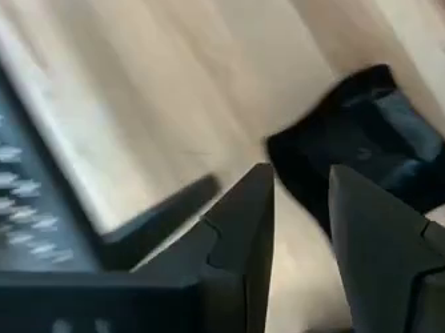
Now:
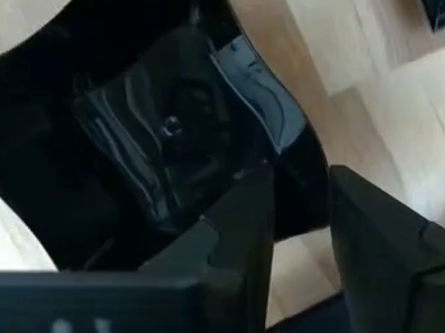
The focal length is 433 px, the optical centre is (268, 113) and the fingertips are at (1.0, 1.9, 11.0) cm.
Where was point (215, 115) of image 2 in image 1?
[390, 145]
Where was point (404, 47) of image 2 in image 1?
out of view
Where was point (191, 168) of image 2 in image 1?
[378, 176]
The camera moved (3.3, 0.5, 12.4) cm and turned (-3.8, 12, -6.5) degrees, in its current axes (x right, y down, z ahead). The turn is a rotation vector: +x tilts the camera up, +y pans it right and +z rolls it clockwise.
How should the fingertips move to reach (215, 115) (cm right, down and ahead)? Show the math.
Match in image 1: (390, 145)
Lens distortion: small
Corrected for the turn = (390, 145) rotated by (3.8, -12, 6.5) degrees = (294, 124)
Shift in x = 294 - 215 = 79 px
Pixels from centre = 294 - 268 = 26 px
Depth = (focal length * move right - pixels from centre * move ahead) / shift = (433 * 3.3 - 26 * 12.4) / 79 = (1428.9 - 322.4) / 79 = 1106.5 / 79 = 14.0 cm
Right of the camera = (x - centre x) * depth / focal length = (215 - 268) * 14.0 / 433 = -1.7 cm
Down from the camera = (y - centre y) * depth / focal length = (115 - 113) * 14.0 / 433 = 0.1 cm
From the fingertips = (right, down, depth) - fingertips = (-1.7, 0.1, 14.0) - (1.0, 1.9, 11.0) = (-2.7, -1.8, 3.0) cm
Would closing now pinch that exact spot? no
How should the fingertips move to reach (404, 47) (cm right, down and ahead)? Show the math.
Match in image 1: out of view, so can't triangulate
Depth: about 14.3 cm
Right of the camera = (x - centre x) * depth / focal length = (404 - 268) * 14.3 / 433 = 4.5 cm
Down from the camera = (y - centre y) * depth / focal length = (47 - 113) * 14.3 / 433 = -2.2 cm
From the fingertips = (right, down, depth) - fingertips = (4.5, -2.2, 14.3) - (1.0, 1.9, 11.0) = (3.5, -4.1, 3.3) cm
Would closing now pinch that exact spot? no
